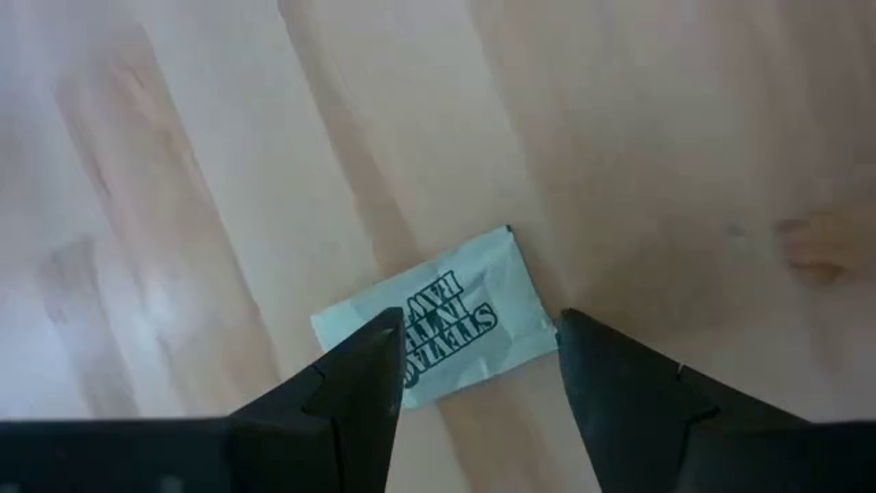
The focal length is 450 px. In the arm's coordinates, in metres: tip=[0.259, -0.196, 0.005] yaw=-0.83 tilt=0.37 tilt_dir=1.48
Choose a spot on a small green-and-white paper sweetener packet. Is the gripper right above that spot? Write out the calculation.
Small green-and-white paper sweetener packet: pixel (479, 327)
Where the gripper would land: (482, 328)
Offset right in the picture: about 0.000 m
Offset up in the picture: about 0.000 m
Picture right, in the arm's axes = (cos(yaw), sin(yaw)) = (cos(-0.83), sin(-0.83)) = (0.675, -0.738)
Picture up, in the arm's axes = (-sin(yaw), cos(yaw)) = (0.738, 0.675)
Move = offset right * picture right + offset up * picture up = 0.000 * (0.675, -0.738) + 0.000 * (0.738, 0.675) = (0.000, 0.000) m
New position = tip + move = (0.259, -0.196) + (0.000, 0.000) = (0.259, -0.196) m
Length of the move = sqrt(0.000^2 + 0.000^2) = 0.000 m
Lined up (within 0.02 m)? 0.000 < 0.02, so yes
